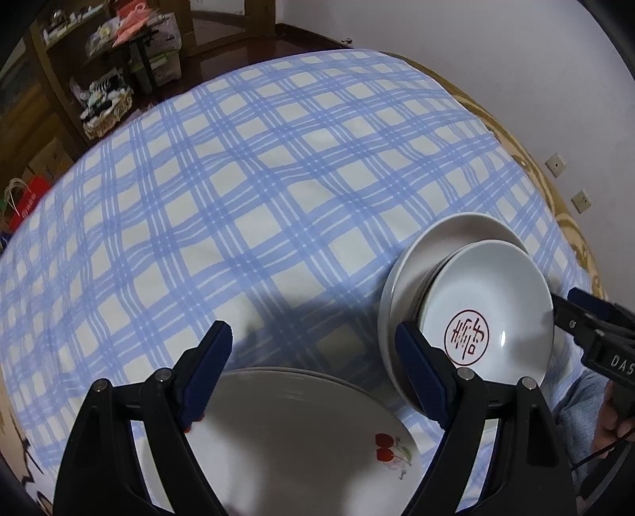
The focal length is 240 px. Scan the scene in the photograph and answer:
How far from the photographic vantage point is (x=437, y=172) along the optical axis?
0.221 meters

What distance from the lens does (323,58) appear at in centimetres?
29.4

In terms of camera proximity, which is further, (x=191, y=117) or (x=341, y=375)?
(x=191, y=117)

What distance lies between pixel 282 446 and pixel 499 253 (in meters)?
0.191

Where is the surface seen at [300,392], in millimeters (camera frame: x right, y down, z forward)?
(-8, 78, 127)

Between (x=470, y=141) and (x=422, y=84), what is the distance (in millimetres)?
140

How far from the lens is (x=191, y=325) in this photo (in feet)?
0.519

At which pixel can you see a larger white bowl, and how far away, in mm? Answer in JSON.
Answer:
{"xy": [445, 238], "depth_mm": 140}

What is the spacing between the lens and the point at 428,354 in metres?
0.082

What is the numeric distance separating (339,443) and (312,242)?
14.8 centimetres

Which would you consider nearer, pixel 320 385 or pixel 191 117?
pixel 320 385

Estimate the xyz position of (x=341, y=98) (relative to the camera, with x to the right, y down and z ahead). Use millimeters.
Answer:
(33, -197, 254)

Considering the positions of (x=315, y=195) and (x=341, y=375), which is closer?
(x=341, y=375)

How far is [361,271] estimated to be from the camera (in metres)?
0.178

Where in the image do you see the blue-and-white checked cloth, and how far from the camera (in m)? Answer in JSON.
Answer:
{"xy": [258, 199], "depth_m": 0.194}

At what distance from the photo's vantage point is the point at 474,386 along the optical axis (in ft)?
0.199

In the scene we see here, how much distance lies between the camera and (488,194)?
0.727ft

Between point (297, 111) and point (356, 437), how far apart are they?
30.9 centimetres

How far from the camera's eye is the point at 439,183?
215 millimetres
